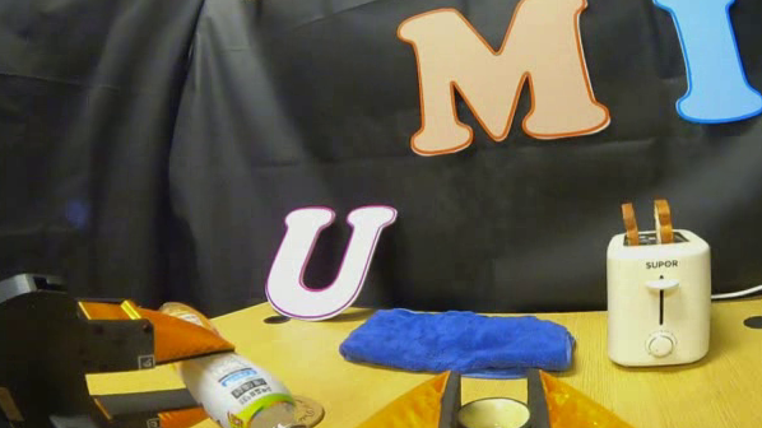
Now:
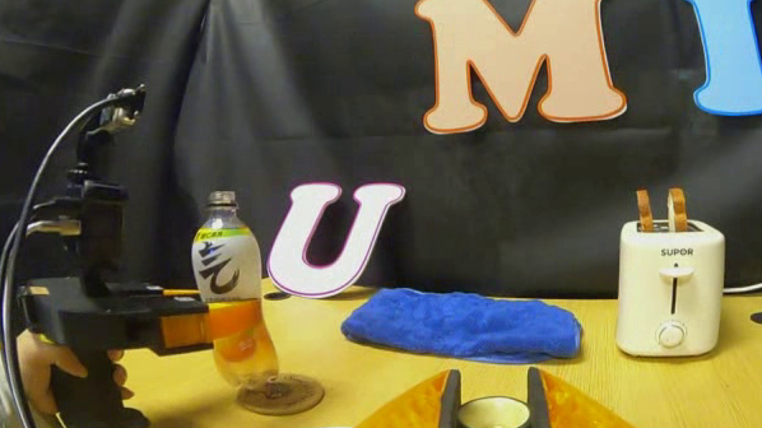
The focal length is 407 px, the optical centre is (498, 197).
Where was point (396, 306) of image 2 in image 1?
[392, 326]
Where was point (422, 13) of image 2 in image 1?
[404, 35]
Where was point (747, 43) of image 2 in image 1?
[727, 49]
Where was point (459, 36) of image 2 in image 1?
[441, 57]
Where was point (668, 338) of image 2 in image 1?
[658, 348]
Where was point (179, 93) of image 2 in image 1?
[170, 122]
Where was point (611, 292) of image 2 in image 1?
[601, 304]
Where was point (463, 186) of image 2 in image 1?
[453, 206]
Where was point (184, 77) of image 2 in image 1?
[175, 104]
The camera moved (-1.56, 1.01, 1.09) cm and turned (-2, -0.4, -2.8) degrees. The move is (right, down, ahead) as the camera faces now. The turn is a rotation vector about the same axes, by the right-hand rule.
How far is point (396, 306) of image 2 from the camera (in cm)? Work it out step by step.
In image 1: (392, 326)
Lens distortion: too large to triangulate
Estimated depth ≈ 59.1 cm
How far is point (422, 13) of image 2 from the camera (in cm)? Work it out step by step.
In image 1: (404, 35)
Lens distortion: too large to triangulate
Estimated depth ≈ 77.2 cm
